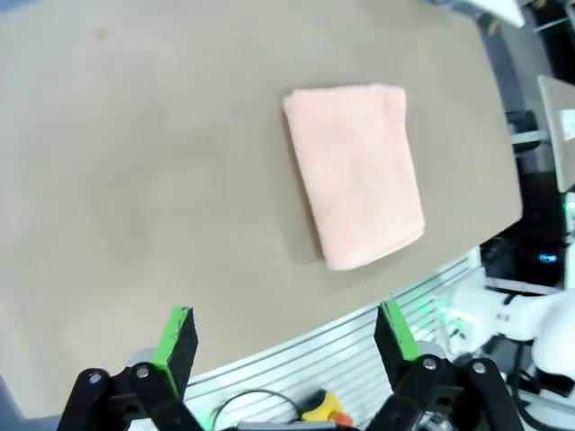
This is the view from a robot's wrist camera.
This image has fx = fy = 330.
Tell me the distance from the viewpoint to the spot at (212, 13).
1. 0.23 m
2. 0.42 m

2.

From this vantage point, how far off is the spot at (139, 324)?
1. 1.68 m
2. 0.79 m
3. 0.37 m
4. 3.57 m

3.

In terms of distance to the camera, which is greater: the spot at (550, 264) or the spot at (272, 288)?
1. the spot at (550, 264)
2. the spot at (272, 288)

1.

Is the spot at (452, 328) at less than 1.6 m from the camera?
1. No
2. Yes

2.

distance from camera to the spot at (125, 307)?
1. 0.26 m
2. 0.37 m

2.

how far the spot at (125, 307) from the spot at (139, 324)
In m, please. Round it.

0.03 m.

Is the gap between the camera and the spot at (233, 392) smaller than 0.2 m?
1. Yes
2. No

2.

